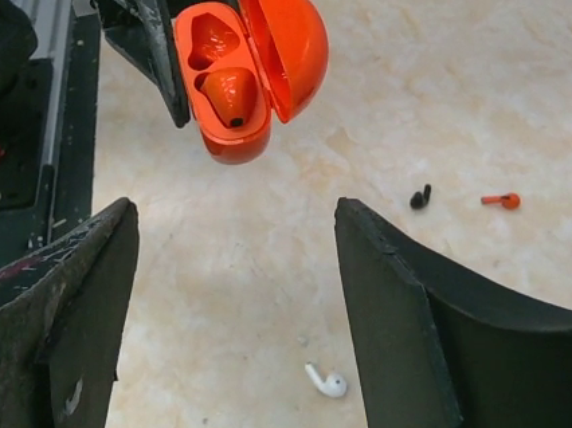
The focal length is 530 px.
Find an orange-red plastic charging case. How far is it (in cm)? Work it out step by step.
Position in the image: (251, 63)
Endpoints: (191, 104), (317, 13)
Size in the image = sqrt((317 - 191)**2 + (104 - 13)**2) = 155 px
Physical size ~ 4.2 cm
Distance = focal length * physical size / size in the image = 530 * 4.2 / 155 = 14.4 cm
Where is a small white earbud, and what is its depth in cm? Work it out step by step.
Position in the image: (332, 385)
Endpoints: (307, 374), (345, 390)
Size in the image = sqrt((345 - 307)**2 + (390 - 374)**2) = 41 px
Physical size ~ 2.9 cm
Distance = focal length * physical size / size in the image = 530 * 2.9 / 41 = 37.5 cm
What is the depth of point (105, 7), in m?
0.20
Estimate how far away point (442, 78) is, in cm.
58.1
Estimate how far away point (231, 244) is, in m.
0.45
